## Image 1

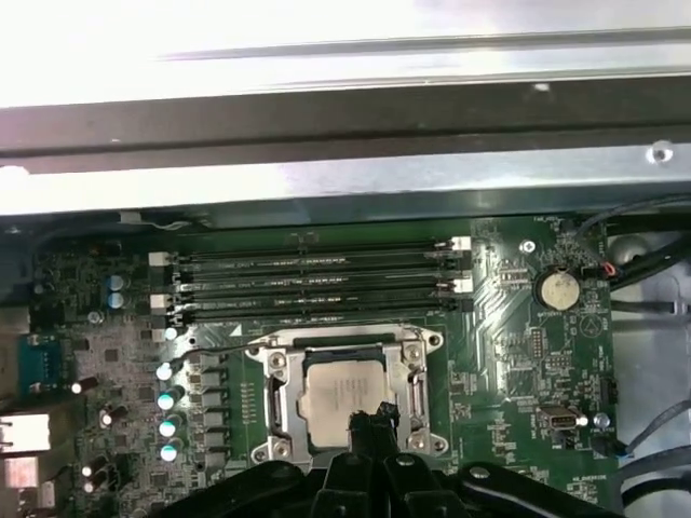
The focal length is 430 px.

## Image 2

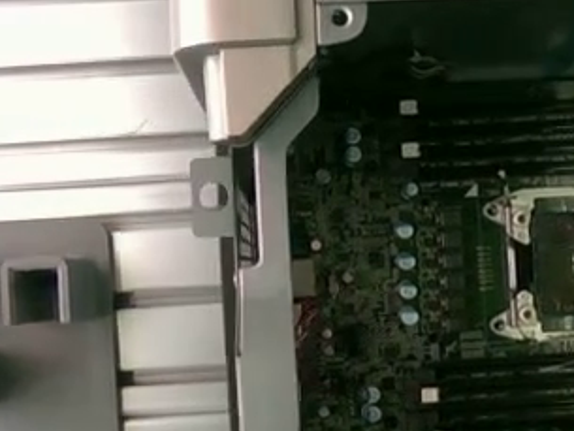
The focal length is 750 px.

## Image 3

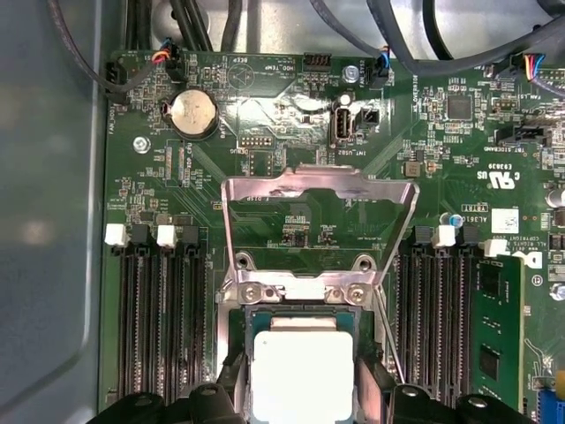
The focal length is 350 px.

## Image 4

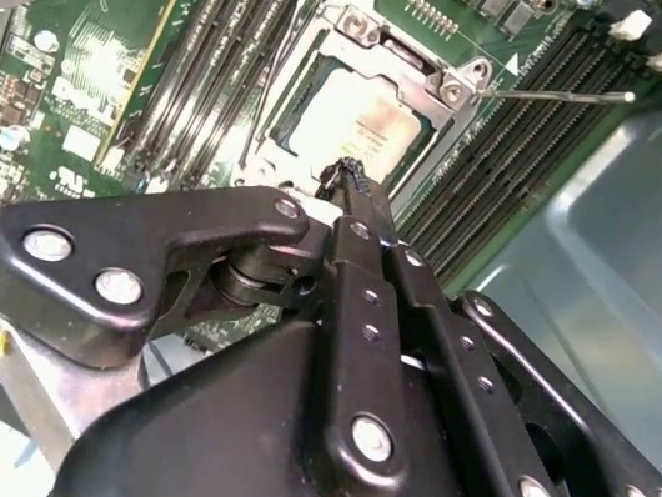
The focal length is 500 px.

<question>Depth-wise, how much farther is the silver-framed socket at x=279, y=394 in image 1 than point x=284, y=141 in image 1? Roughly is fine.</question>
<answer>by 15 cm</answer>
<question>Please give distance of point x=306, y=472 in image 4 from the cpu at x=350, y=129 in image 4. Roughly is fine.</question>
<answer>Close to 16 cm.</answer>
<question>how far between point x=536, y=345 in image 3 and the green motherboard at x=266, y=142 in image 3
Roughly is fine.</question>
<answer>Approximately 16 cm.</answer>
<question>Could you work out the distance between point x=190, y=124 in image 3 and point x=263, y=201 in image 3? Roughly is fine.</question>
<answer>Close to 5 cm.</answer>
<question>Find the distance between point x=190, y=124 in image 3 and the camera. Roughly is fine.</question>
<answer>Point x=190, y=124 in image 3 sits about 15 cm away.</answer>
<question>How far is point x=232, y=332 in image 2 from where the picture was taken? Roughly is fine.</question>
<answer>36 cm from the camera.</answer>
